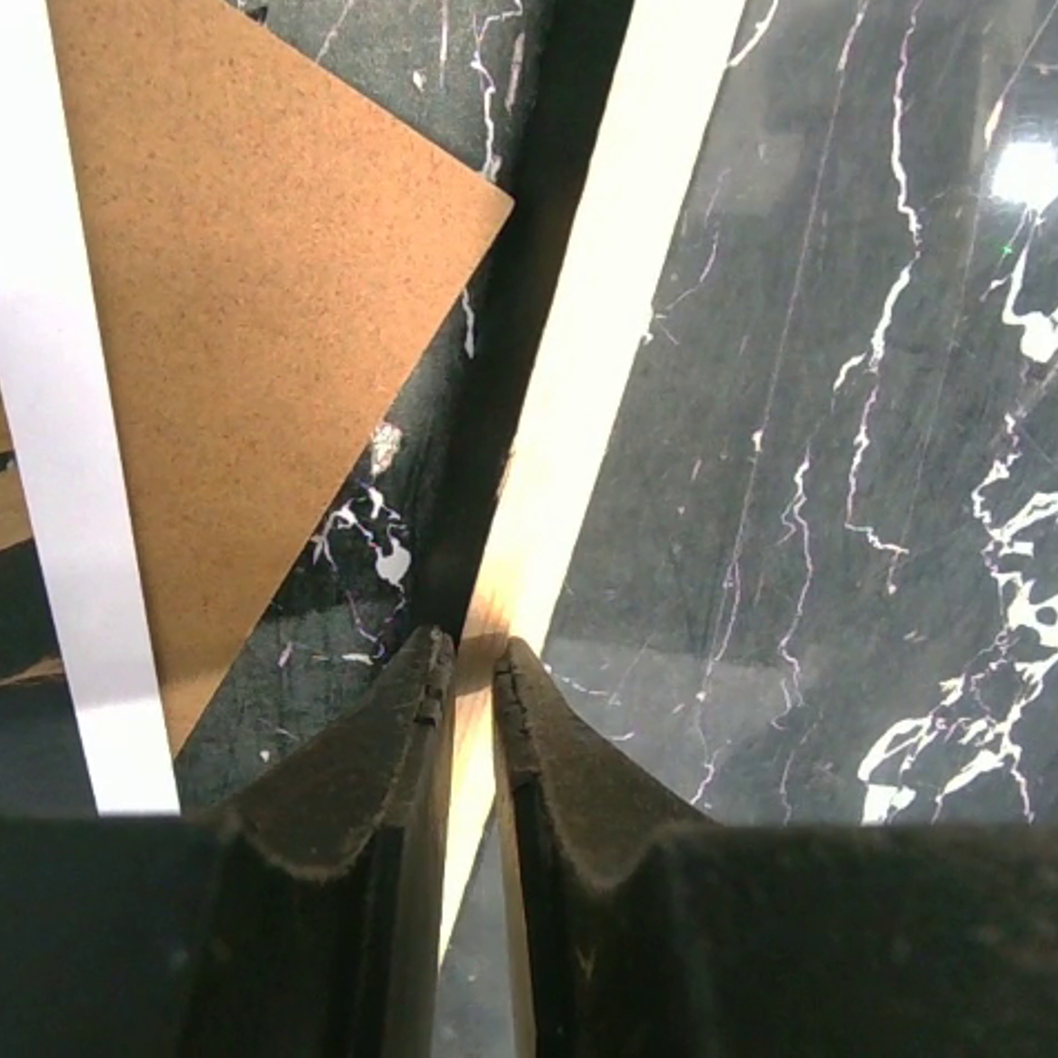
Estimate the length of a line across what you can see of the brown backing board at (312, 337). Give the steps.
Actual span: about 4.5 cm
Edge pixels: (109, 371), (443, 316)
Span in the image = sqrt((443 - 109)^2 + (371 - 316)^2) = 338 px
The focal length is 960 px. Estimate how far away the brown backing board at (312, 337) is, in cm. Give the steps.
Distance = focal length * actual span / span in the image = 960 * 4.5 / 338 = 12.8 cm
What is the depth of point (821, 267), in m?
0.159
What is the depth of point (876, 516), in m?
0.194
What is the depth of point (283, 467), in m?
0.138
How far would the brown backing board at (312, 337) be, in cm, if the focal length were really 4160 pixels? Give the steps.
Distance = focal length * actual span / span in the image = 4160 * 4.5 / 338 = 55.4 cm
